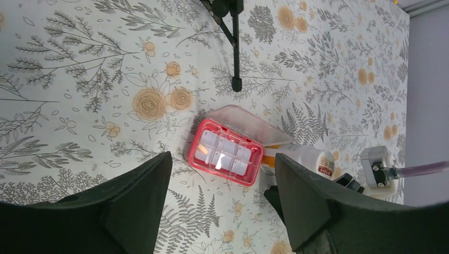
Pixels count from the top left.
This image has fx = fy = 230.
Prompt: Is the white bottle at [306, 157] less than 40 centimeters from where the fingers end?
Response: Yep

